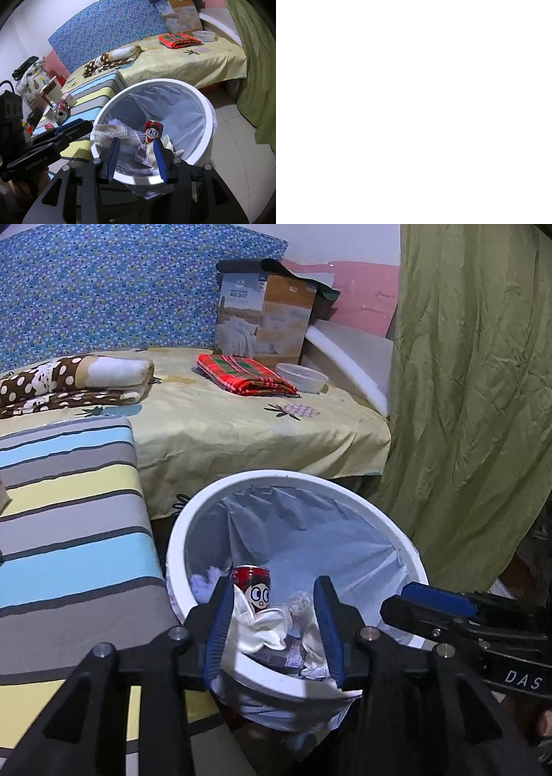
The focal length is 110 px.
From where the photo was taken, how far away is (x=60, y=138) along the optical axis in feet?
0.332

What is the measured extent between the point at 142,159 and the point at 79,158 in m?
0.142

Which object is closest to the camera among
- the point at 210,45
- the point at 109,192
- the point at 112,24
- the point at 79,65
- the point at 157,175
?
the point at 157,175

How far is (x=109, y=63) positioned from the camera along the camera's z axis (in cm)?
73.6

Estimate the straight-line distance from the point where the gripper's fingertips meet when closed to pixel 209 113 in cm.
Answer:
12.6

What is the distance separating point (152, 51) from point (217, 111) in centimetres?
67.5

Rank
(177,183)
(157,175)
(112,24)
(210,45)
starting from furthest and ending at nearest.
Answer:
(112,24)
(210,45)
(157,175)
(177,183)

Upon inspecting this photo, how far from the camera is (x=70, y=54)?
1.219 meters

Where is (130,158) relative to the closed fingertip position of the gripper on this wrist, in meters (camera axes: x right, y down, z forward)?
(-0.011, 0.062, 0.097)

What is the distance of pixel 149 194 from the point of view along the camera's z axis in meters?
0.180

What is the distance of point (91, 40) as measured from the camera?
3.682 feet

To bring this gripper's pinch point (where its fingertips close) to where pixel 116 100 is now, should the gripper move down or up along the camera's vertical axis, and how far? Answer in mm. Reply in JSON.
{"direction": "up", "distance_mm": 74}

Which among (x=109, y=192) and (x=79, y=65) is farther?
(x=79, y=65)

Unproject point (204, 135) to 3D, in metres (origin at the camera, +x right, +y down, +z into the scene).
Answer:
(0.098, 0.029, 0.126)

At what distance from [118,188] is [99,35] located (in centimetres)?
157.9

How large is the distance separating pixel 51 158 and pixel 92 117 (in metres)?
0.195

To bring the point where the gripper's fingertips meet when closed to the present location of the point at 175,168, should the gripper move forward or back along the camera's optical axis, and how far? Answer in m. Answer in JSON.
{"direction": "back", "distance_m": 0.059}

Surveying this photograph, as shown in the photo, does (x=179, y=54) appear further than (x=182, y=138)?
Yes

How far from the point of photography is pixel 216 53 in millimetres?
402

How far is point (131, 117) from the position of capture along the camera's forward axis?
31.7 cm

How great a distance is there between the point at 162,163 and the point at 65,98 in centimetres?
40.3

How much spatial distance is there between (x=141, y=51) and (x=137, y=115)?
27.34 inches

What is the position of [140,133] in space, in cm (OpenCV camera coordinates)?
(1.8, 5.0, 29.1)

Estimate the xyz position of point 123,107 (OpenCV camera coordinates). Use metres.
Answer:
(-0.030, -0.020, 0.293)

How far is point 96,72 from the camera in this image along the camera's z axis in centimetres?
79.8

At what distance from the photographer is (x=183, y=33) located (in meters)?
0.742

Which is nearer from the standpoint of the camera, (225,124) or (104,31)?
(225,124)
